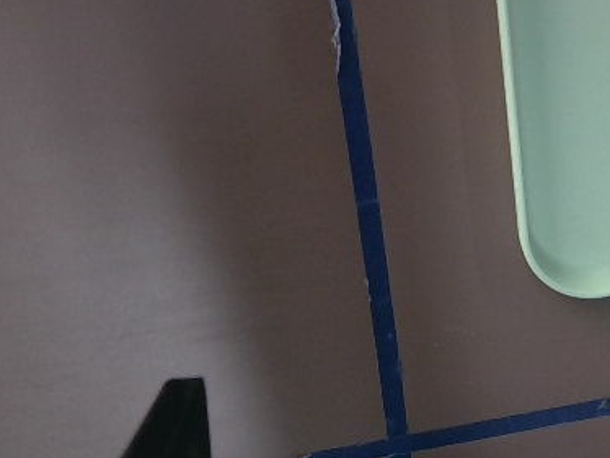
Query: the camera and the point at (331, 447) more than 190mm apart? Reply YES or NO.
Result: YES.
Query: What's the z-distance of the point at (358, 17) from the camera? Measure in millimeters. No need to be exact. Reply in plain English.
Result: Roughly 295mm from the viewpoint.
Query: Distance of the point at (248, 69) from the lens? Measure in millimeters. No need to be exact. Reply in plain English.
Result: 300mm or so.
Query: hey which is further back, the point at (176, 426) or the point at (296, 202)
Reply in plain English.
Result: The point at (296, 202) is further away.
Query: Please tell me the depth of the point at (516, 149) as seen from the camera. Measure in millimeters. No need to be exact. Reply in plain English.
Result: Roughly 307mm.
Query: Looking at this photo, what's the depth of the point at (268, 264)? Measure in millimeters. No need to be exact. Reply in plain English.
Result: The point at (268, 264) sits about 327mm away.
